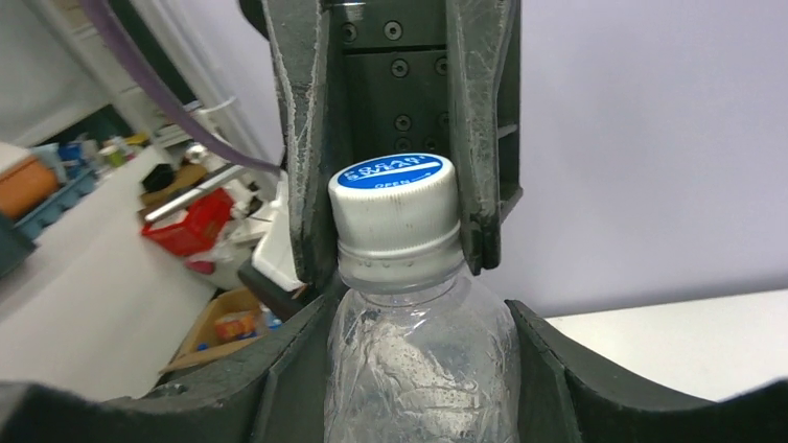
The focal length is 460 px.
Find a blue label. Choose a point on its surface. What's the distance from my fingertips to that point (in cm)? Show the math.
Where the fingertips would meet: at (420, 306), depth ≈ 14.9 cm
Blue label: at (397, 169), depth ≈ 10.1 cm
Ahead = object depth - fingertip depth = 10.1 - 14.9 = -4.8 cm
Right of the fingertips ≈ -0.4 cm
Down from the fingertips ≈ -3.6 cm
Total distance = sqrt(ahead^2 + right^2 + down^2) = sqrt((-4.8)^2 + (-0.4)^2 + (-3.6)^2) = 6.0 cm
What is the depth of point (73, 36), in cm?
239.7
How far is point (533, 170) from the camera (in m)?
0.643
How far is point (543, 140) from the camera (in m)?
0.610
